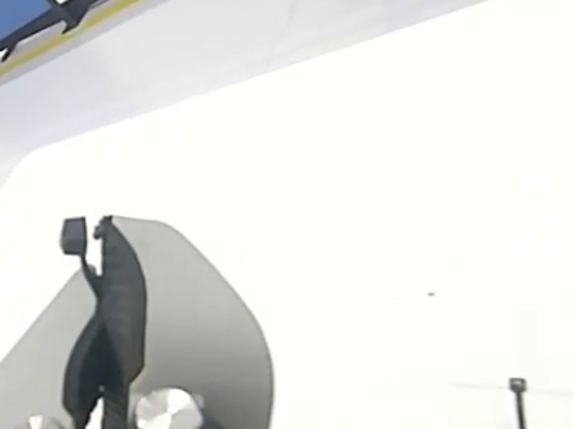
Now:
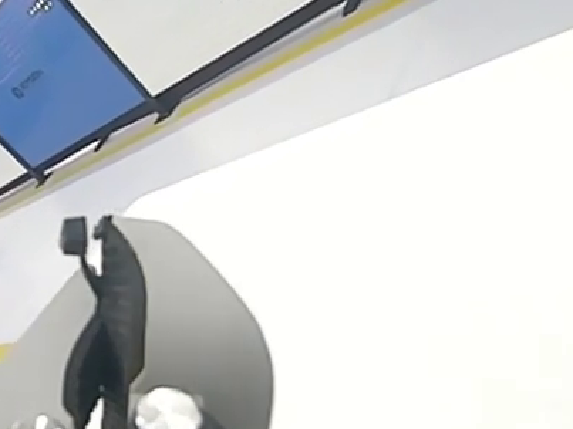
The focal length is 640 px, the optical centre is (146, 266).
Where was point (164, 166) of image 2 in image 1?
[77, 86]
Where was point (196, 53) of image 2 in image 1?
out of view
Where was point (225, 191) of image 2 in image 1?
[98, 156]
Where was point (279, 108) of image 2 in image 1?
[186, 23]
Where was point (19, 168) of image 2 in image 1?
out of view
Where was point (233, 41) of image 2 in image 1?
out of view
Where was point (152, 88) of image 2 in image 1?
out of view
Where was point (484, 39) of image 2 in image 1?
out of view
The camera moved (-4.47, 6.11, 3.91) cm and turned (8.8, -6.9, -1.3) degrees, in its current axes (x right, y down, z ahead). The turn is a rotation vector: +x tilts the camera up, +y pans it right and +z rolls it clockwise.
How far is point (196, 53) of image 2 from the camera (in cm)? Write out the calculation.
In image 1: out of view, so can't triangulate
Estimated depth ~ 281.2 cm
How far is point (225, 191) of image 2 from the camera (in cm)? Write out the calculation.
In image 1: (98, 156)
Lens distortion: small
Without the rotation = (98, 156) rotated by (-8.8, 6.9, 1.3) degrees = (177, 255)
Parallax in y = 255 - 191 = 64 px
Pixels from centre = 255 - 266 = -11 px
Depth = (focal length * move down - pixels from centre * move ahead) / parallax = (640 * 6.11 - (-11) * 3.91) / 64 = (3910.4 - (-43.01)) / 64 = 3953.41 / 64 = 61.8 cm
